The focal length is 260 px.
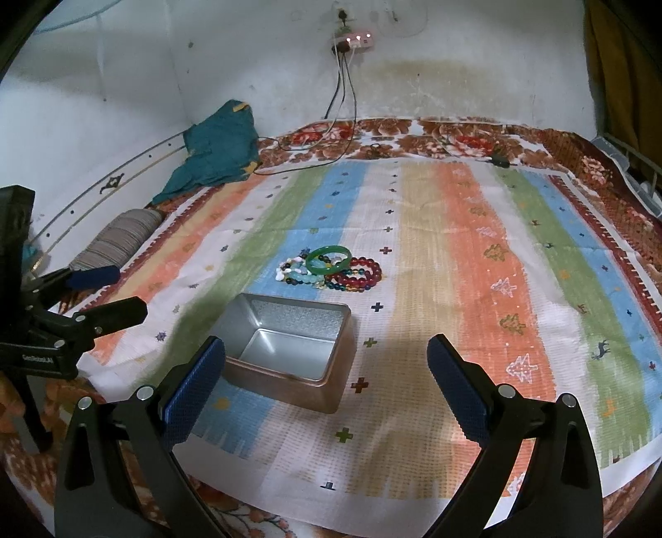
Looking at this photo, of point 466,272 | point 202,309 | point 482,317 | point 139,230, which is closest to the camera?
point 482,317

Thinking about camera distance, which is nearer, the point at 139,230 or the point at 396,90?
the point at 139,230

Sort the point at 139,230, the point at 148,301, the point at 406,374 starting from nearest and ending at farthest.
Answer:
1. the point at 406,374
2. the point at 148,301
3. the point at 139,230

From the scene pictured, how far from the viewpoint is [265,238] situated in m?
0.504

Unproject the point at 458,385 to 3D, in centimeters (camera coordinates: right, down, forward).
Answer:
(4.6, 4.2, 7.7)

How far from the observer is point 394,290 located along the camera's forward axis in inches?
13.40

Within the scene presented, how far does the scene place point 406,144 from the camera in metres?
0.787

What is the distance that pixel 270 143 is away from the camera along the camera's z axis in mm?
1026

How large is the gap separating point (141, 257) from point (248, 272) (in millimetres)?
423

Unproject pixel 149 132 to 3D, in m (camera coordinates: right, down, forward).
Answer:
(-0.889, -0.675, 0.872)

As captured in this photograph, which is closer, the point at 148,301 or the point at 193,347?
the point at 193,347

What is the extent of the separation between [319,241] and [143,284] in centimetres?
41.1

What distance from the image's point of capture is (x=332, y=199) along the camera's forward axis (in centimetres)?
58.2

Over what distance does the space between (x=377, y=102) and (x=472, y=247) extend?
2.726ft

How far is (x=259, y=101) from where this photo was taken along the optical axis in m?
0.987

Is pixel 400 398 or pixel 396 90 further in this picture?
pixel 396 90

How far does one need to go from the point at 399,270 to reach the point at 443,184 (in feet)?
1.093

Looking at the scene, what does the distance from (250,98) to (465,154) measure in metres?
0.990

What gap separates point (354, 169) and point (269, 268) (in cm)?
44.5

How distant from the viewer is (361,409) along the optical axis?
21.7 centimetres

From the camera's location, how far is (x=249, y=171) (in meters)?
0.880

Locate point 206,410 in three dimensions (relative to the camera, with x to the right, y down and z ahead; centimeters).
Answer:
(-14.1, 15.9, 23.2)

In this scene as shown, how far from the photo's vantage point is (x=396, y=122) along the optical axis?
866 mm
